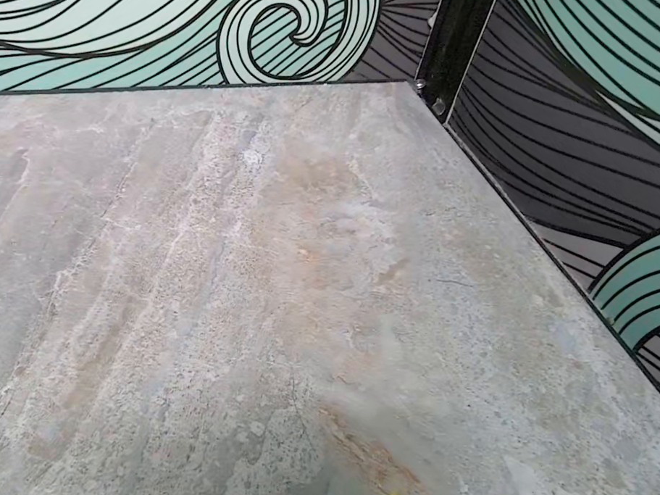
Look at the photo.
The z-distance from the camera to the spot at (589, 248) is 38.7 centimetres.
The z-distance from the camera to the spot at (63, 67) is 38.6 centimetres.
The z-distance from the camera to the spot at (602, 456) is 25.1 centimetres.
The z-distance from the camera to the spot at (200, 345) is 23.0 centimetres.
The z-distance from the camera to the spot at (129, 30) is 39.1 centimetres.
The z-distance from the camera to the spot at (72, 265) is 24.2 centimetres.
